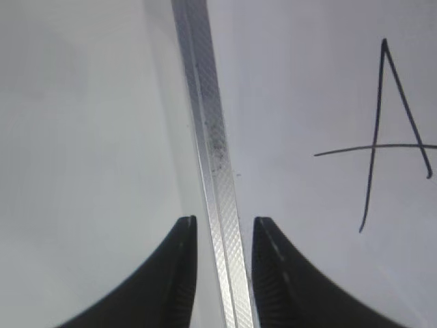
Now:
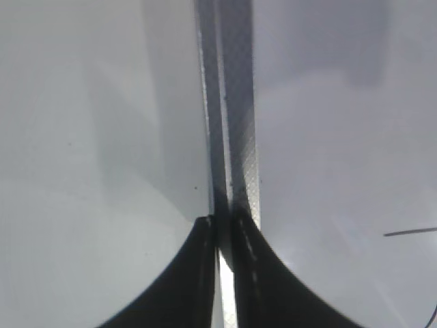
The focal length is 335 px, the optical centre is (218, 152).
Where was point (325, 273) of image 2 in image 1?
[287, 193]
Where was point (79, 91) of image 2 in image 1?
[110, 63]
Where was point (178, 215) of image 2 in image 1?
[178, 150]
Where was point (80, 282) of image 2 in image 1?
[111, 203]
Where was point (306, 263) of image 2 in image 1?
[273, 185]
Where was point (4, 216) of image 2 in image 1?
[59, 153]
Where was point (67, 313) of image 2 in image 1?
[102, 228]
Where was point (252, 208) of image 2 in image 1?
[229, 141]
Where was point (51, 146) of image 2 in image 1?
[91, 102]
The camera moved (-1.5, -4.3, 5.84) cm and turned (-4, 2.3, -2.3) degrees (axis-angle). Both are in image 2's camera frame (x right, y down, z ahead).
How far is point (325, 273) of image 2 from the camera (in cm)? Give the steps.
Match in image 1: (287, 193)
Lens distortion: small
Corrected for the turn = (287, 193) rotated by (4, -2.3, 2.3) degrees = (271, 172)
Parallax in y = 172 - 273 = -101 px
Pixels from centre = 172 - 152 = 20 px
Depth = (focal length * move down - pixels from centre * move ahead) / parallax = (335 * (-4.3) - 20 * 5.84) / (-101) = (-1440.5 - 116.8) / (-101) = -1557.3 / (-101) = 15.4 cm
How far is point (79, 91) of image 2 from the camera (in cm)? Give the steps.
Match in image 1: (110, 63)
Lens distortion: small
Corrected for the turn = (110, 63) rotated by (4, -2.3, 2.3) degrees = (97, 31)
Parallax in y = 31 - 91 = -60 px
Pixels from centre = 31 - 152 = -121 px
Depth = (focal length * move down - pixels from centre * move ahead) / parallax = (335 * (-4.3) - (-121) * 5.84) / (-60) = (-1440.5 - (-706.64)) / (-60) = -733.86 / (-60) = 12.2 cm
